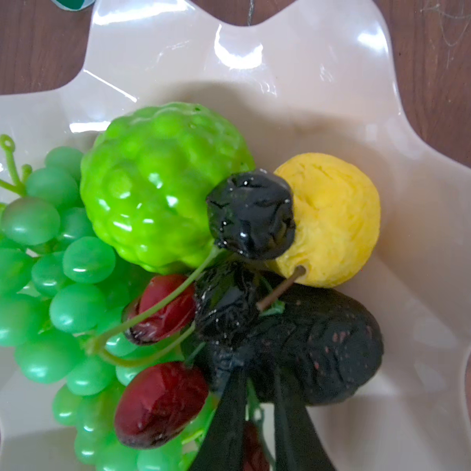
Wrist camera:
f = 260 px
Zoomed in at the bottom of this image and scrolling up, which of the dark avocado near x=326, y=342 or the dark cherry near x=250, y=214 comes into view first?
the dark avocado
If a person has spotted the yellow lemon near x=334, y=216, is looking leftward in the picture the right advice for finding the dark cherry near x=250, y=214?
yes
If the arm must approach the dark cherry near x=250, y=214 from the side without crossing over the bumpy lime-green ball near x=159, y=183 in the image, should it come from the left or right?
right
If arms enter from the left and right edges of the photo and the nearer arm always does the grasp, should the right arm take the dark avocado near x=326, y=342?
yes
